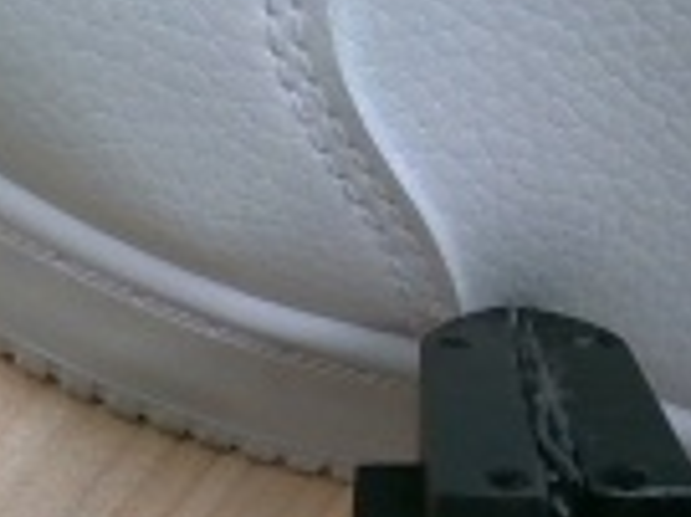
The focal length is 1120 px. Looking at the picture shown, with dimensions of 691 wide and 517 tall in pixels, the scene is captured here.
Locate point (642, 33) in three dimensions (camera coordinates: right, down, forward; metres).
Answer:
(0.024, -0.018, 0.091)

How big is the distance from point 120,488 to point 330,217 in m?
0.04

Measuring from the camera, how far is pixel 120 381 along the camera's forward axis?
0.391 feet

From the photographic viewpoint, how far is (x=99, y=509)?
12.1 centimetres

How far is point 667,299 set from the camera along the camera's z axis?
10.0 cm

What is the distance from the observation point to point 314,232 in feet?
0.33

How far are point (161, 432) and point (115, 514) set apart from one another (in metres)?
0.01

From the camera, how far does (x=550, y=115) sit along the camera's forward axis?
95 mm

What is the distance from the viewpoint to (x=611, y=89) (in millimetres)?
93

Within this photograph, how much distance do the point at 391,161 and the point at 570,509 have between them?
3.4 centimetres

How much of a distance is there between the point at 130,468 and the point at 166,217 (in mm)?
38

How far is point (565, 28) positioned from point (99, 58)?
3.8cm

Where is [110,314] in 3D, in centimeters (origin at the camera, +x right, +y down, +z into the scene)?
(-2.1, 0.5, 10.2)

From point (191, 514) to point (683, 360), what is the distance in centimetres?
5.6

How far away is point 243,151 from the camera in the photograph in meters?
0.10

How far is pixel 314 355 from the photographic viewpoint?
0.342ft

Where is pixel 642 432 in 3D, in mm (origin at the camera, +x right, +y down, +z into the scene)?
(23, 13, 82)

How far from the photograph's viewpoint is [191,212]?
98 millimetres
